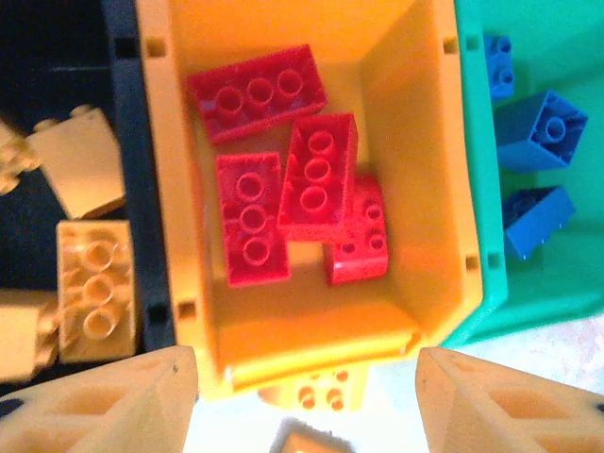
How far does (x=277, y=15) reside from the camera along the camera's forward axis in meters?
0.16

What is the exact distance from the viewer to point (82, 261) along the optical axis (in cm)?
17.1

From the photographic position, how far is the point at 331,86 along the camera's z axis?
0.21 m

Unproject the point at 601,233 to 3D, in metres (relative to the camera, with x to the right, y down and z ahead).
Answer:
(0.173, 0.004, 0.212)

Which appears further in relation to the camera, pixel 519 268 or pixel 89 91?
pixel 519 268

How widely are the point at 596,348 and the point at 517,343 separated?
0.227ft

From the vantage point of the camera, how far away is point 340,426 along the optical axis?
0.23 metres

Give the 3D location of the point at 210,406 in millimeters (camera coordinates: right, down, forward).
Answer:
(-51, 102, 208)

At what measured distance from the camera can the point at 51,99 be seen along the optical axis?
183mm

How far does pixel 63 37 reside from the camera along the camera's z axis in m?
0.16

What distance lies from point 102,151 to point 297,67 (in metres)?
0.10

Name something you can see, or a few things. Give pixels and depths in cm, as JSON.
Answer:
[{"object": "black bin", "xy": [57, 48], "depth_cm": 16.6}, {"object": "green bin", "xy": [566, 39], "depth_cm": 21.0}, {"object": "orange bin", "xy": [173, 189], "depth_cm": 12.5}]

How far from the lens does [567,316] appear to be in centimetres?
21.8

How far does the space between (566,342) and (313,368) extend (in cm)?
19.9

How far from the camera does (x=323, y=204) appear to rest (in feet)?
0.58

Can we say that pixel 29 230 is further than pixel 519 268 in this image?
No

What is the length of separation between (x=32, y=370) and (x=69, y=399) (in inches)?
4.72

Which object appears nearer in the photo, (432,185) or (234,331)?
(432,185)
